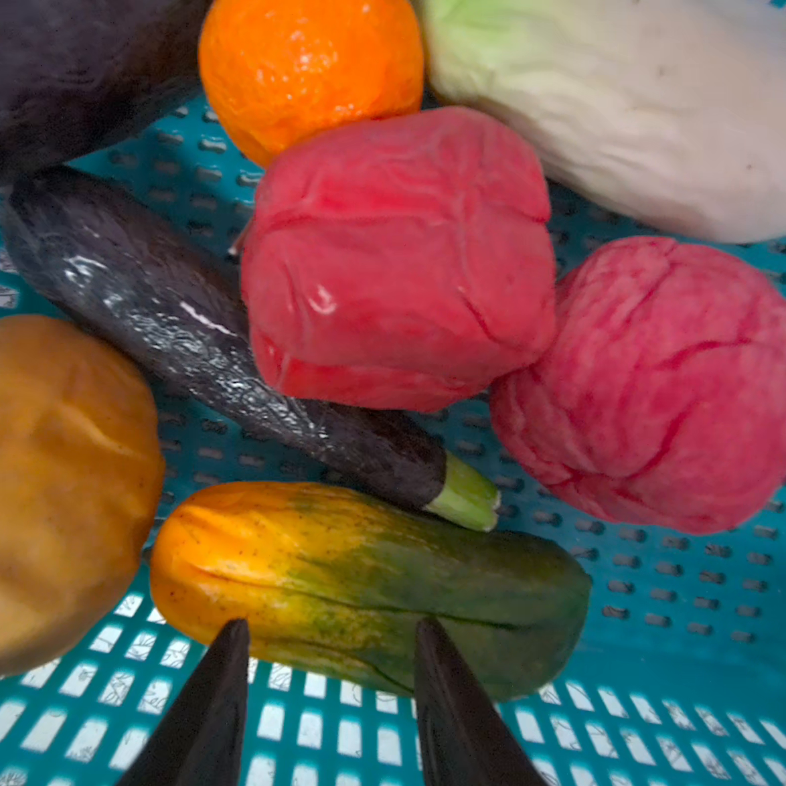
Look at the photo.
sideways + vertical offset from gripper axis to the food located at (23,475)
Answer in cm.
Left: 7.1 cm, then up: 2.3 cm.
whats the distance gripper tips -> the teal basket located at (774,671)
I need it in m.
About 0.180 m.
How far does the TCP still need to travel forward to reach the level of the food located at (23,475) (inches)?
About 1.0 in.
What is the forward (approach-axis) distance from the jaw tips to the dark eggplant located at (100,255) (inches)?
About 2.3 in.
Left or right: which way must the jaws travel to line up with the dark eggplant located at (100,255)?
Left.
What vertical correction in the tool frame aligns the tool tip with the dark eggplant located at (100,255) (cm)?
Up: 6.4 cm.
